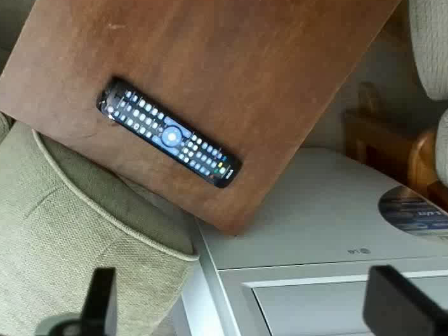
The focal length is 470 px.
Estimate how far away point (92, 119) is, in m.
0.622
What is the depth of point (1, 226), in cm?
59.4
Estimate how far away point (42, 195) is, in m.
0.581
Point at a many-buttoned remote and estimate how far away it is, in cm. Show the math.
Pixel: (125, 106)
Endpoints: (104, 91), (234, 177)
Apparent size = √((234 - 104)² + (177 - 91)²) = 156 px
Actual size ≈ 21.0 cm
Distance = focal length · actual size / apparent size = 470 · 21.0 / 156 = 63.3 cm
